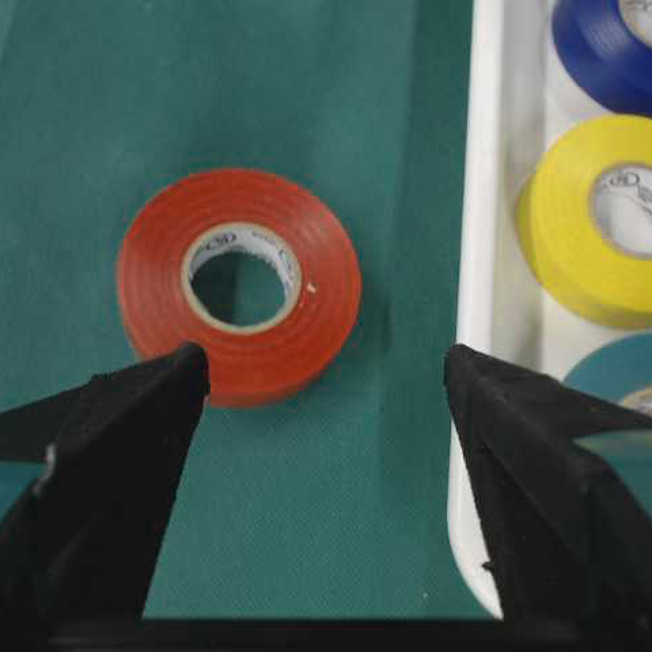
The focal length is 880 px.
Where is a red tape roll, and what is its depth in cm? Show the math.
Location: (152, 285)
Opposite edges: (137, 216), (340, 350)
Span in pixels = sqrt((340 - 137)**2 + (350 - 216)**2) = 243 px
True span ~ 7.4 cm
Distance from the camera = focal length * true span / span in pixels = 880 * 7.4 / 243 = 26.8 cm
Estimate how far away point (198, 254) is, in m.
0.276
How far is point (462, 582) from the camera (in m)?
0.272
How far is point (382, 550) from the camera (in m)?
0.270
